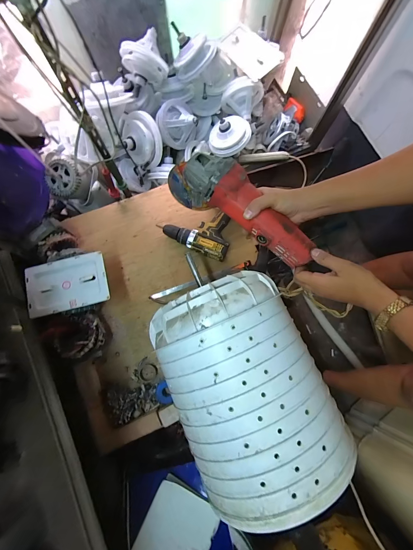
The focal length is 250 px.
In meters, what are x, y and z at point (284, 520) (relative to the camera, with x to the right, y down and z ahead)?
(0.113, 0.356, 0.364)

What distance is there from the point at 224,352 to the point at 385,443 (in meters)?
0.669

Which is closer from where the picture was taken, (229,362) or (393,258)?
(229,362)

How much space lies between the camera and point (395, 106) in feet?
2.383

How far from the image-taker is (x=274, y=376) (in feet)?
1.327

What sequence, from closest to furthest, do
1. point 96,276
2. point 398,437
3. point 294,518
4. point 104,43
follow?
point 294,518 → point 96,276 → point 398,437 → point 104,43

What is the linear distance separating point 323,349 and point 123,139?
1.059m

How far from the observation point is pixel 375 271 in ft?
2.524

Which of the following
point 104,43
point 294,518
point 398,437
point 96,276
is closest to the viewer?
point 294,518

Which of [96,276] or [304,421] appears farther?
[96,276]

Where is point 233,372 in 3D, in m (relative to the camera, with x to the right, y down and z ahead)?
(0.043, 0.156, 0.399)

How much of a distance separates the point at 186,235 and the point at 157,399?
452 millimetres

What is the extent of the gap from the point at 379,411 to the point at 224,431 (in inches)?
27.85

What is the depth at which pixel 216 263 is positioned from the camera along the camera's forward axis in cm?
74.8

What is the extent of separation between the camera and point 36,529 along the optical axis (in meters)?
0.504

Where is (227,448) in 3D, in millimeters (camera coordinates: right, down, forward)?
(34, 273, 395)

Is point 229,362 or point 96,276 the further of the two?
point 96,276

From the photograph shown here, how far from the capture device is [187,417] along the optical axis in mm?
441

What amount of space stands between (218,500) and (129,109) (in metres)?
1.057

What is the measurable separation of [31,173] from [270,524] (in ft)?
3.124

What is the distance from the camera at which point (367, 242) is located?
1.046 m

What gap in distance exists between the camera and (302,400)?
1.331ft

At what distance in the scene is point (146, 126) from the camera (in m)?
0.780
